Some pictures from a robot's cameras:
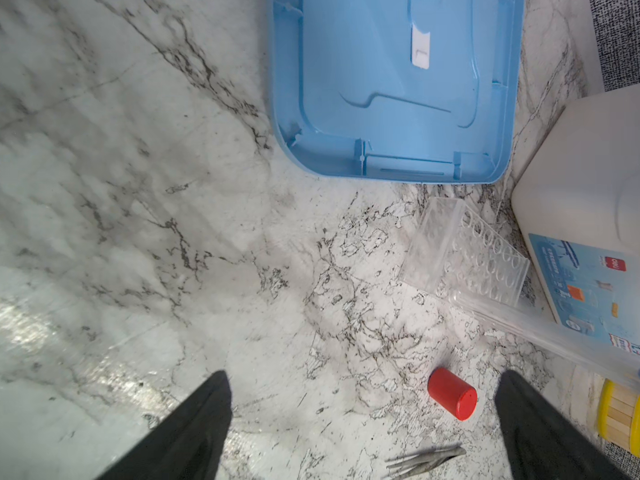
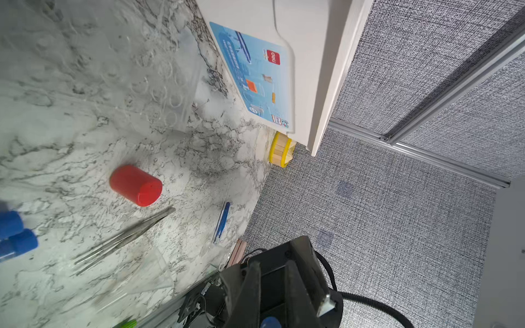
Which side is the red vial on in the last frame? left
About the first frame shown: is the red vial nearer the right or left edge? right
